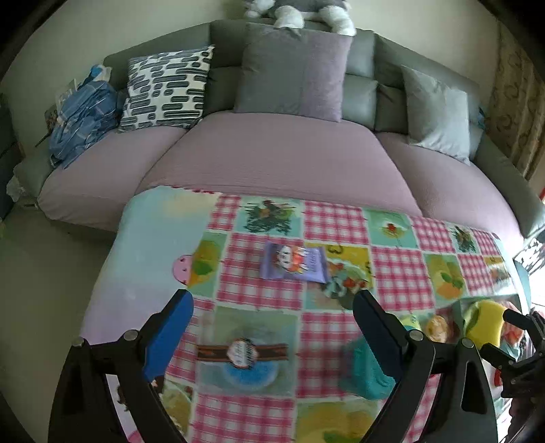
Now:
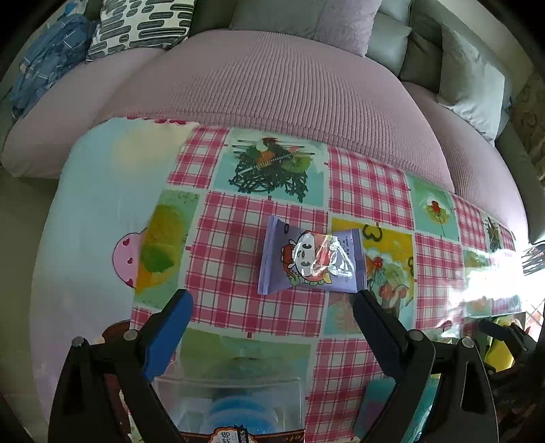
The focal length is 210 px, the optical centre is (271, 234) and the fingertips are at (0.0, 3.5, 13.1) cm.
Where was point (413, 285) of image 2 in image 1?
[371, 279]
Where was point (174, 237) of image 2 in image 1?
[213, 256]
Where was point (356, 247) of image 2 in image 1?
[321, 255]
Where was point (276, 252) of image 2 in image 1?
[271, 260]
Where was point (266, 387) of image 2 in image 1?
[268, 344]
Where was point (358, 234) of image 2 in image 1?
[323, 249]
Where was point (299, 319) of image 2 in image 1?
[287, 299]
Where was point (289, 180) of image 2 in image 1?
[278, 224]
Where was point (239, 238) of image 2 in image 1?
[251, 255]
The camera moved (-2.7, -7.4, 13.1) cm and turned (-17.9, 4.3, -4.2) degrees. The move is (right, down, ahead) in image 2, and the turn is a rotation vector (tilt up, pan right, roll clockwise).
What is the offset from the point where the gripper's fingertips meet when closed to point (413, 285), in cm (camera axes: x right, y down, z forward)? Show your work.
In image 1: (371, 279)
Lens distortion: noticeable, but triangulation still works here
Corrected for the turn = (371, 279) rotated by (17.9, -4.3, 4.2) degrees = (349, 219)
Shift in y = 219 - 285 = -66 px
Pixels from centre = 219 - 234 = -15 px
Depth = (focal length * move down - pixels from centre * move ahead) / shift = (210 * (-7.4) - (-15) * 13.1) / (-66) = (-1554 - (-196.5)) / (-66) = -1357.5 / (-66) = 20.6 cm
Right of the camera ~ 17.1 cm
Down from the camera ~ 6.1 cm
Offset = (right, down, depth) - fingertips = (17.1, 6.1, 20.6) - (0.0, 3.5, 13.1) = (17.1, 2.6, 7.5) cm
If I closed now, would that point be between the fingertips? no
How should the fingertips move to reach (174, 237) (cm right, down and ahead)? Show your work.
In image 1: (213, 256)
Lens distortion: small
Corrected for the turn = (213, 256) rotated by (17.9, -4.3, 4.2) degrees = (195, 184)
Shift in y = 184 - 237 = -53 px
Pixels from centre = 184 - 234 = -50 px
Depth = (focal length * move down - pixels from centre * move ahead) / shift = (210 * (-7.4) - (-50) * 13.1) / (-53) = (-1554 - (-655)) / (-53) = -899 / (-53) = 17.0 cm
Right of the camera ~ -8.4 cm
Down from the camera ~ 0.2 cm
Offset = (right, down, depth) - fingertips = (-8.4, 0.2, 17.0) - (0.0, 3.5, 13.1) = (-8.4, -3.3, 3.9) cm
If I closed now, would that point be between the fingertips? no
